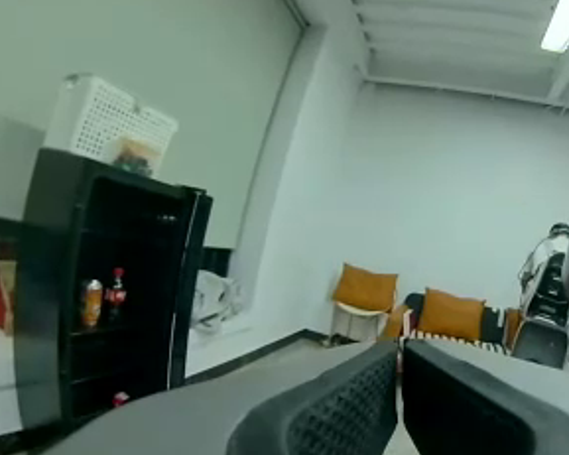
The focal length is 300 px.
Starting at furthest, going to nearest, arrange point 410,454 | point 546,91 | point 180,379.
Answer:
point 546,91
point 410,454
point 180,379

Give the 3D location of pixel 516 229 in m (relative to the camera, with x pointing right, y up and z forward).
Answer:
(1.974, -0.067, 2.047)

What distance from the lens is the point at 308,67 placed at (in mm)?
2034

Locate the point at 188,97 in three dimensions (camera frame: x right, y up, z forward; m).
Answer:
(-0.520, 0.638, 1.502)

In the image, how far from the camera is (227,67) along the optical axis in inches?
64.68

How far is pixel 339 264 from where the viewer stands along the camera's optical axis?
276.7 cm

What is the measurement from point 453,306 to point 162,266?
2.123 meters

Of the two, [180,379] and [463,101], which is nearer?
[180,379]

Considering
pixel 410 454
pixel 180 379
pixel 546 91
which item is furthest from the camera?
pixel 546 91

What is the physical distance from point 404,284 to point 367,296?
36.9 centimetres

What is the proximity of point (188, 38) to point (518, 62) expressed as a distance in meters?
2.632

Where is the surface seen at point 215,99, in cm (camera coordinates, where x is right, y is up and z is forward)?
(-41.4, 69.7, 165.2)

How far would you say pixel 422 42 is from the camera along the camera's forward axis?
85.80 inches

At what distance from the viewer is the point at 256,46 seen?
5.818 ft

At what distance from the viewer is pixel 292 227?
2.274 m

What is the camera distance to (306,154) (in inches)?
87.44

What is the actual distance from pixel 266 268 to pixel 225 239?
33.8 cm

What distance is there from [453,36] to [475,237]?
5.984 ft

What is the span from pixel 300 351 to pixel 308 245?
0.896 metres

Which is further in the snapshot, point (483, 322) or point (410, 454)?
point (483, 322)

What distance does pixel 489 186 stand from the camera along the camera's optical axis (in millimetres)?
2190

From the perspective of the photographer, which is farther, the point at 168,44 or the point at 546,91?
the point at 546,91

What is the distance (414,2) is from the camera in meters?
1.753
